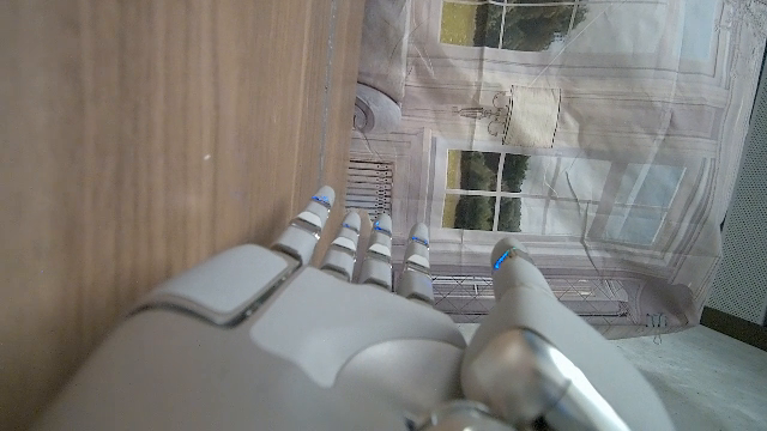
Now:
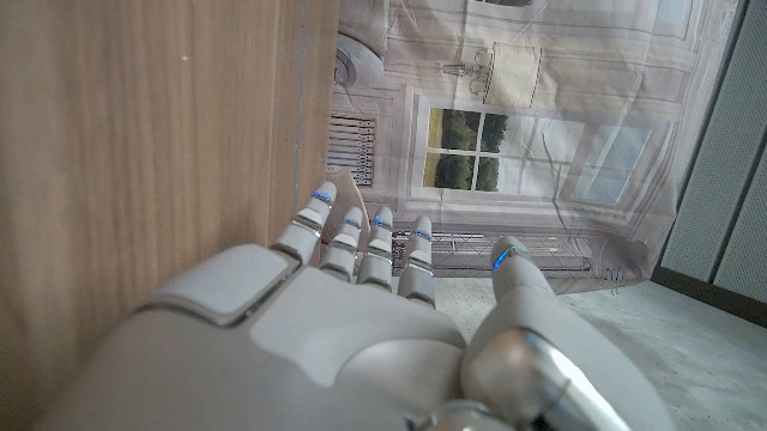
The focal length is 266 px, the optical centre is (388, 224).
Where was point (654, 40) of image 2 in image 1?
[681, 78]
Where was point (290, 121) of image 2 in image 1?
[311, 180]
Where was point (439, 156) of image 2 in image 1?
[458, 197]
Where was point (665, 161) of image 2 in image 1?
[705, 198]
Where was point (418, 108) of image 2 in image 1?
[436, 150]
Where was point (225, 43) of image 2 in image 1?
[250, 128]
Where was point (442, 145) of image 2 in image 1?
[461, 186]
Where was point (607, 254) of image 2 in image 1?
[645, 298]
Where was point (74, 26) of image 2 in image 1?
[83, 169]
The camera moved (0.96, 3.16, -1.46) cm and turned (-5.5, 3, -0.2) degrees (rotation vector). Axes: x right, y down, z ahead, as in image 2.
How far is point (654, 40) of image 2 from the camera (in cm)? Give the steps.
In image 1: (681, 78)
Lens distortion: small, but non-square pixels can throw off triangulation
Estimated depth ≈ 54.2 cm
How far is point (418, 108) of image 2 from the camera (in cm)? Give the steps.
In image 1: (436, 150)
Lens distortion: small, but non-square pixels can throw off triangulation
Estimated depth ≈ 58.9 cm
